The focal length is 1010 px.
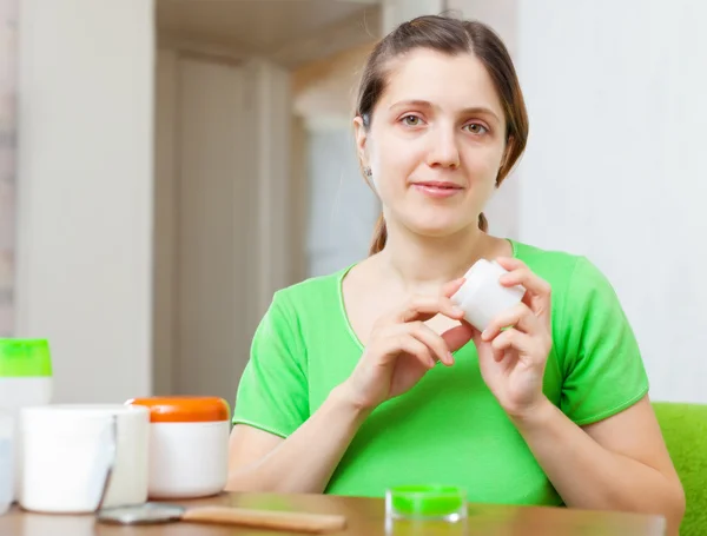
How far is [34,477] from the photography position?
2.40 ft

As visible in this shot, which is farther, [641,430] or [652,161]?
[652,161]

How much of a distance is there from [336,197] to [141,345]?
1.71 metres

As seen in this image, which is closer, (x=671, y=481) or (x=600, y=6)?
(x=671, y=481)

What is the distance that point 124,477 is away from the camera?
2.43 ft

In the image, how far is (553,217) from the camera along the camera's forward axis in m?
2.58

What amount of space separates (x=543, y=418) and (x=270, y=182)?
3.24 metres

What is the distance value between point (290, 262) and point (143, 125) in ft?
5.08

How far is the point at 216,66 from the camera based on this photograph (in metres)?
4.05

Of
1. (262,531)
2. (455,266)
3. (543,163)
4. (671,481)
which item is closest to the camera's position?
(262,531)

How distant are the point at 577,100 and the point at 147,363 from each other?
1373 mm

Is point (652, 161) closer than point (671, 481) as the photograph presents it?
No

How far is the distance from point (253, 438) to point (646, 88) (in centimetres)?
145

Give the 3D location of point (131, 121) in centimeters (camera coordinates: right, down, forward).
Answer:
(-63, -41, 285)

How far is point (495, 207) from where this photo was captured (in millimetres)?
2990

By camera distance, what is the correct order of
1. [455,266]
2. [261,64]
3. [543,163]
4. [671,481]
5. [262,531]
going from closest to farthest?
[262,531]
[671,481]
[455,266]
[543,163]
[261,64]

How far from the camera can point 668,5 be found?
2160mm

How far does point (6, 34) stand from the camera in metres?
2.72

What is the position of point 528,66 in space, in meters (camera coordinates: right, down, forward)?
(0.48, -0.55, 2.74)

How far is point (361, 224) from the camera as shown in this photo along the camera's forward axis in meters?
4.25

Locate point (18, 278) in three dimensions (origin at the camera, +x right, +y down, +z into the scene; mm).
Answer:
(-902, 29, 2707)

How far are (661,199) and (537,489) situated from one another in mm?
1256

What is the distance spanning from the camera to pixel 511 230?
2893 millimetres
